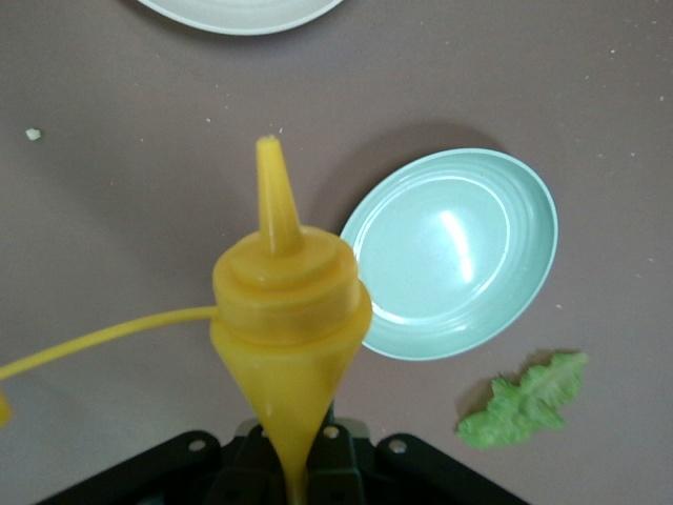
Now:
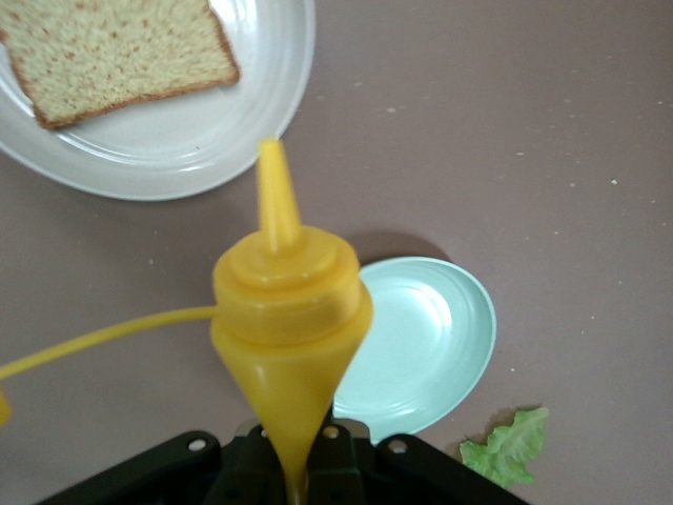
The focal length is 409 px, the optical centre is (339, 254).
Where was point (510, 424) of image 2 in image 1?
[546, 365]
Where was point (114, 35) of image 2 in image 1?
out of view
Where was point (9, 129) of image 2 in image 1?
out of view
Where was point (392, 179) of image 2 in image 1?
[467, 53]
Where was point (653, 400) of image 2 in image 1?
out of view
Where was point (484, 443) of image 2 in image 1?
[516, 383]
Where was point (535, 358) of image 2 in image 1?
[584, 294]
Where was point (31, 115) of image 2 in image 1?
out of view
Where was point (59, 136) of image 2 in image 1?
out of view
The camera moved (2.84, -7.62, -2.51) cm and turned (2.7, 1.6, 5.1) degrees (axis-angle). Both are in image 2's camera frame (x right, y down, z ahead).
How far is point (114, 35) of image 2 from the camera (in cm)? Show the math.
Same point in image 1: out of view, so can't triangulate
Depth by eye ≈ 21.5 cm
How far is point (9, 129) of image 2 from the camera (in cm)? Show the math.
Same point in image 1: out of view, so can't triangulate
Depth by eye ≈ 22.4 cm
